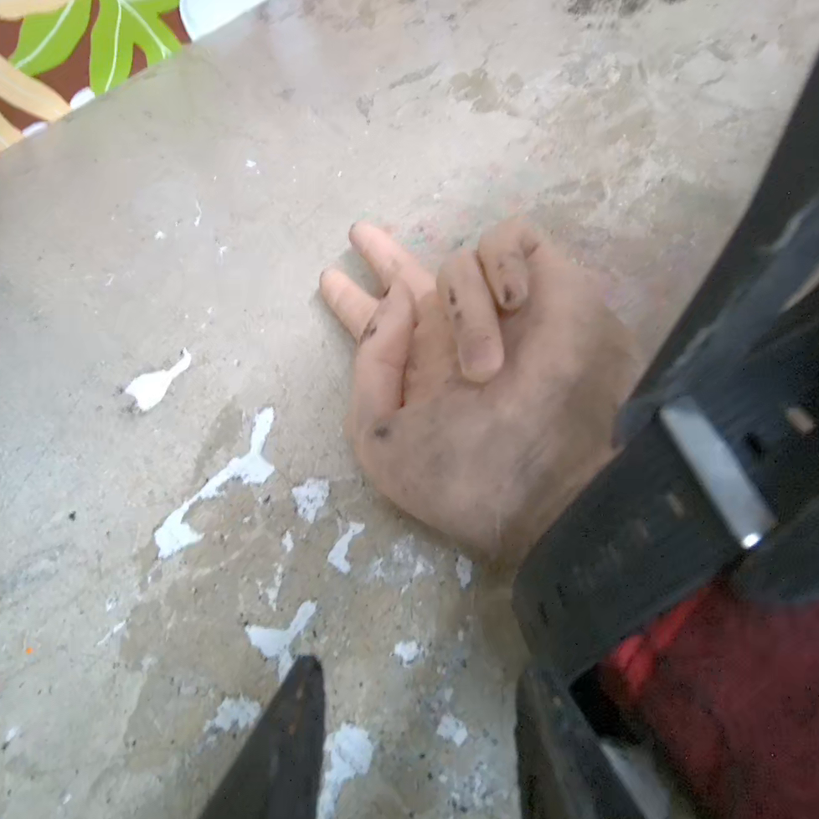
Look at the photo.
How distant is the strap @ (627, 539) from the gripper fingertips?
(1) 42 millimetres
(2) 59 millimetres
1
